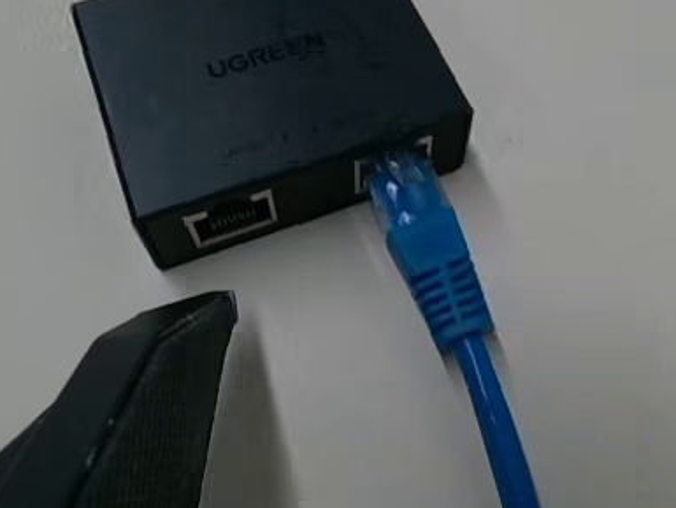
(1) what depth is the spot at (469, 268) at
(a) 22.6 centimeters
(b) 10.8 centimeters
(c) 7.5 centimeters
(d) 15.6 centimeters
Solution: b
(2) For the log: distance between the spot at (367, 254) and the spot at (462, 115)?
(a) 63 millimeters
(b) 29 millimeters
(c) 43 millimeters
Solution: b
